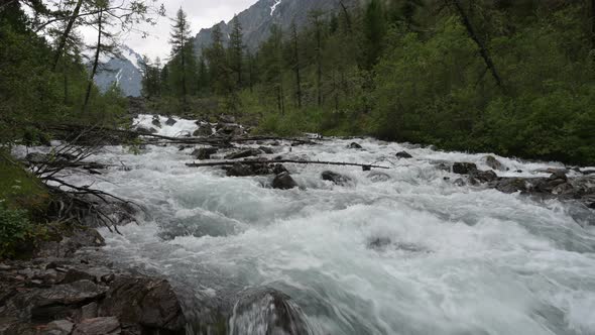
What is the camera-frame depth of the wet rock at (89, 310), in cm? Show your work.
Edge pixels: (91, 302), (90, 318)
Actual size across the view ≈ 16.6 cm
Apparent size = √((91 − 90)² + (318 − 302)²) = 16 px
Focal length ≈ 350 px
Distance = focal length × actual size ÷ apparent size = 350 × 16.6 ÷ 16 = 363.1 cm
